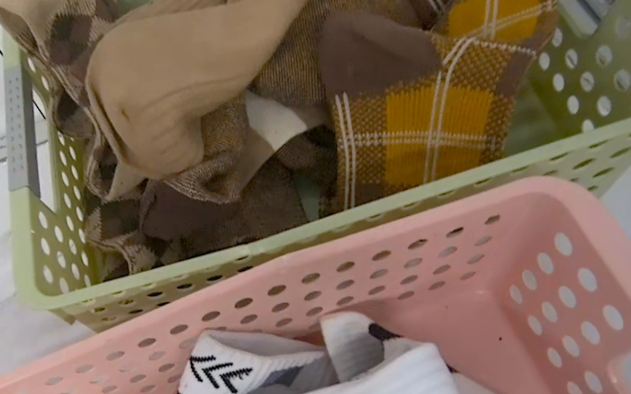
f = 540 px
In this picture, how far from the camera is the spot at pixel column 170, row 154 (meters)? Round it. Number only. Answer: 0.25
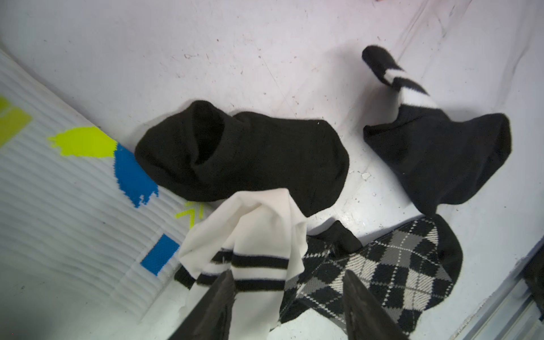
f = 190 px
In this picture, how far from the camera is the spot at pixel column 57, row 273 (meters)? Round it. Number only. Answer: 0.12
